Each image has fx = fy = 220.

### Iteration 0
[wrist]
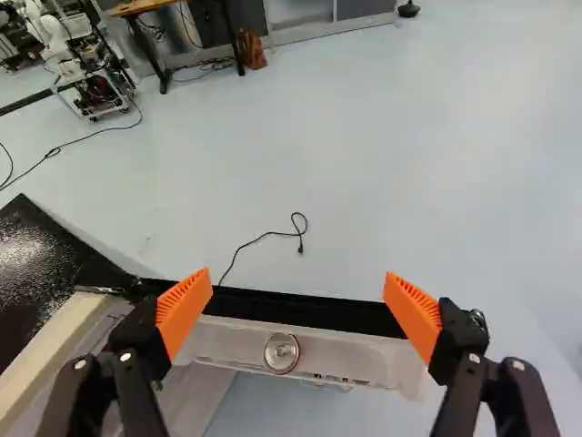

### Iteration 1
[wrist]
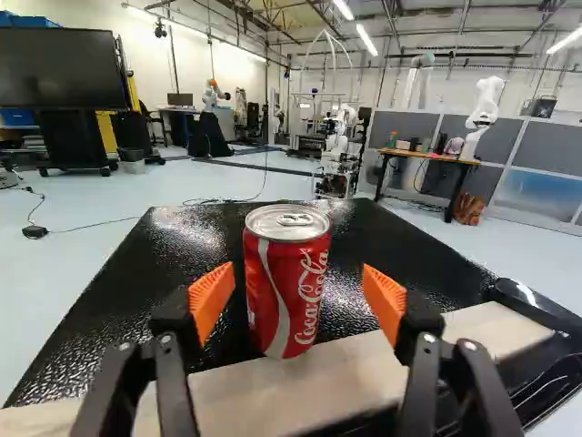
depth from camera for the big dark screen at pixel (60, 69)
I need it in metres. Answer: about 2.47 metres
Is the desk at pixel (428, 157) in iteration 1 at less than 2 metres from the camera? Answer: no
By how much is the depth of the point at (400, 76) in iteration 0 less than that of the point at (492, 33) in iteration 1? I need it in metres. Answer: 3.63 metres
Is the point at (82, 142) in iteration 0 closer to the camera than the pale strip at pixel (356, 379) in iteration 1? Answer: no
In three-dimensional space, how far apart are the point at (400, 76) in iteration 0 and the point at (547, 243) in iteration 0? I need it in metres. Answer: about 1.97 metres
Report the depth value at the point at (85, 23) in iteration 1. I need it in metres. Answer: about 4.08 metres
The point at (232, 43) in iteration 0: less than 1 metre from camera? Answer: no
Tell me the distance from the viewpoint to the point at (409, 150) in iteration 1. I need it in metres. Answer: about 2.93 metres
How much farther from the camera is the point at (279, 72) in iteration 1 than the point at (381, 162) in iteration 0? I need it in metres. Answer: 5.91 metres
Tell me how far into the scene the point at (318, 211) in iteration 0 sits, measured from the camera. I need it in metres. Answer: about 1.37 metres
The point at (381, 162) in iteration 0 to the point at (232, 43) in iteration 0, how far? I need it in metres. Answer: about 2.24 metres
